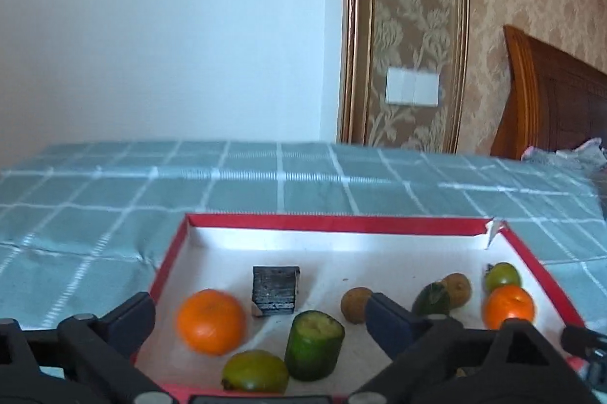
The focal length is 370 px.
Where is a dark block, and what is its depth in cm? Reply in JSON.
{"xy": [276, 290], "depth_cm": 23.9}
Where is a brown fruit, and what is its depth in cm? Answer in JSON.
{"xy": [355, 305], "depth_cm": 24.0}
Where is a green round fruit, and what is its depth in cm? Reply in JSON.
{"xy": [255, 371], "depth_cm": 17.7}
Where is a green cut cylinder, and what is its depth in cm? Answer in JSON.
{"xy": [314, 345], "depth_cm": 19.4}
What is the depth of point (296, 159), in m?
0.574
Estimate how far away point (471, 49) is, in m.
0.904
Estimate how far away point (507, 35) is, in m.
0.892
